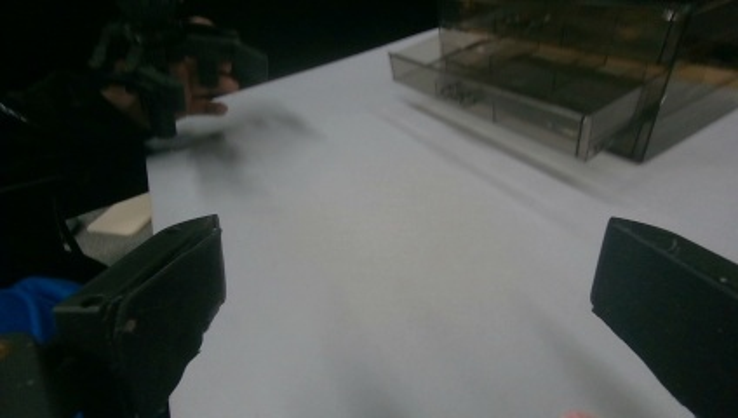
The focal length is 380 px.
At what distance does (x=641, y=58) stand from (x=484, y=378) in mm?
230

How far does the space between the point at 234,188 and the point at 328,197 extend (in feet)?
0.310

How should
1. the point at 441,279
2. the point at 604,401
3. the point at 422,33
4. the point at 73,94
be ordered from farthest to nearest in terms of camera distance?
the point at 422,33, the point at 73,94, the point at 441,279, the point at 604,401

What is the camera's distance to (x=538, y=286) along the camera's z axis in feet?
0.687

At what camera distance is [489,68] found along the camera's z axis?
1.198ft

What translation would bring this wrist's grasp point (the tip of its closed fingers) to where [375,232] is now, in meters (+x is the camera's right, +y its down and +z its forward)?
(-0.004, 0.010, 0.154)

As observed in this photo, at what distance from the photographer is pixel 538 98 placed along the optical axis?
328mm

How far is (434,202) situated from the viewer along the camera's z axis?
0.282 meters

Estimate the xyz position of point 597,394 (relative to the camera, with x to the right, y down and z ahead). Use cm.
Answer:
(9.9, 8.0, 16.2)

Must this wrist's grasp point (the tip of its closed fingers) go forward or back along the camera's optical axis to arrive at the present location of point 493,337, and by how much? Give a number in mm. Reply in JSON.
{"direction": "forward", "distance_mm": 78}

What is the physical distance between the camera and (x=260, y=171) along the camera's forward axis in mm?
358

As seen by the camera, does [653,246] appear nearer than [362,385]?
Yes

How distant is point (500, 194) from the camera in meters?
0.278

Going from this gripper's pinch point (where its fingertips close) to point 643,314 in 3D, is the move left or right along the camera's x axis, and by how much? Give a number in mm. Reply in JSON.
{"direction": "right", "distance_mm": 46}

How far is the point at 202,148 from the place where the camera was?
0.419m

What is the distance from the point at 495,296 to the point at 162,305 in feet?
0.595

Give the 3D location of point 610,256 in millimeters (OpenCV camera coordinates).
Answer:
(53, 11, 82)

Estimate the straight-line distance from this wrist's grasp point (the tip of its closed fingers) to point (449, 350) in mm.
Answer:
104

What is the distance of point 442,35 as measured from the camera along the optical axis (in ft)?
1.327

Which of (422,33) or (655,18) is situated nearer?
(655,18)

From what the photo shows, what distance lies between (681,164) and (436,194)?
6.99 inches

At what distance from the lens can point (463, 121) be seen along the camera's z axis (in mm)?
377

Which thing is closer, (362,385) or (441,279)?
(362,385)

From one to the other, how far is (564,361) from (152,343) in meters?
0.176

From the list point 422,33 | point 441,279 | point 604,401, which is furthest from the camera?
point 422,33

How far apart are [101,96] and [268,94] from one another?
199 mm

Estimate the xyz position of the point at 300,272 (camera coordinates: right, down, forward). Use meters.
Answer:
(-0.044, 0.042, 0.246)
